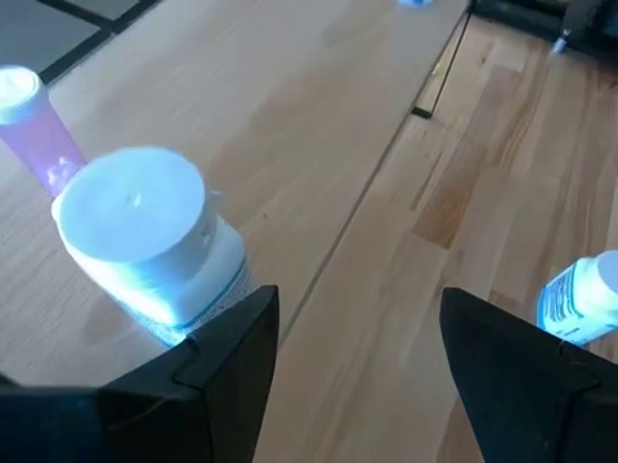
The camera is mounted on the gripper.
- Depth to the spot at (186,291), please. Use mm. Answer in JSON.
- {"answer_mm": 121}
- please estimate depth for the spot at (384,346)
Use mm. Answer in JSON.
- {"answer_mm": 329}
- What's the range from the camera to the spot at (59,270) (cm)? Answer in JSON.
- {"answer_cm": 19.5}
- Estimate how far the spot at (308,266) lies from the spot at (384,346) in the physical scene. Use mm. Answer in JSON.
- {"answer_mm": 162}
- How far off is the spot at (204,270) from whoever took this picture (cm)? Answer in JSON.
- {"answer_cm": 12.3}
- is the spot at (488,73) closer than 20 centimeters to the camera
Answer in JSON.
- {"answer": false}
